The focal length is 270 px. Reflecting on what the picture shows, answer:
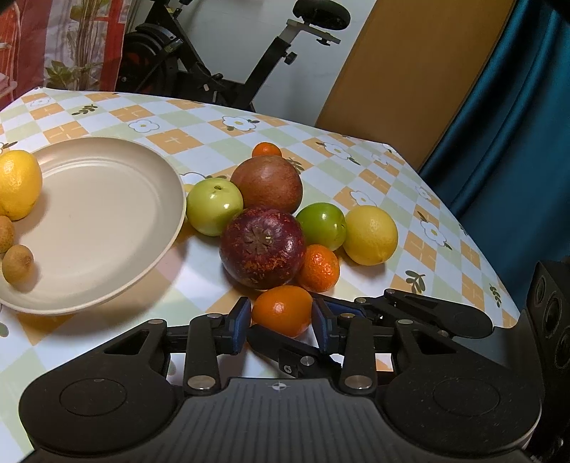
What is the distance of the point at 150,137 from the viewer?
0.285 metres

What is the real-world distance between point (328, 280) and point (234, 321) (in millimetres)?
104

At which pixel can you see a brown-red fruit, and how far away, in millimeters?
(267, 183), 209 millimeters

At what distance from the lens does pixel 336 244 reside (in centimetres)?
22.4

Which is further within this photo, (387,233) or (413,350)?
(387,233)

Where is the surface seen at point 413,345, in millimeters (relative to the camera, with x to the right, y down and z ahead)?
(43, 33, 73)

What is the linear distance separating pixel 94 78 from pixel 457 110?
1.210 meters

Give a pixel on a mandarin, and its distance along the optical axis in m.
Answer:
(319,267), 0.194 m

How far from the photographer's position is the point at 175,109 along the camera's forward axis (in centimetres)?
36.4

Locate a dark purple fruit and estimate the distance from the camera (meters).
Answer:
(262, 248), 0.162 meters

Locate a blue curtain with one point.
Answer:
[517,142]

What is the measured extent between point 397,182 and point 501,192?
0.858 feet

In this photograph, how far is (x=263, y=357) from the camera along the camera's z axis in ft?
0.514

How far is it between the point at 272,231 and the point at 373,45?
23.22 inches

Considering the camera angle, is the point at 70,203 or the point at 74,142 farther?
the point at 74,142

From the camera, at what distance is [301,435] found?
4.3cm

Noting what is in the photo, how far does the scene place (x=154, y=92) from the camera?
0.939m

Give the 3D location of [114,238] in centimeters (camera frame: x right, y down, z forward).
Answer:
(-12.3, -0.2, 17.2)

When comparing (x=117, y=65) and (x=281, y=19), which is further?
(x=281, y=19)

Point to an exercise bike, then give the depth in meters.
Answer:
(259, 72), 0.841 meters

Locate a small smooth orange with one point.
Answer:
[280,310]

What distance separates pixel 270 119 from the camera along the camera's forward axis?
0.452m

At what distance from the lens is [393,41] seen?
44.9 centimetres
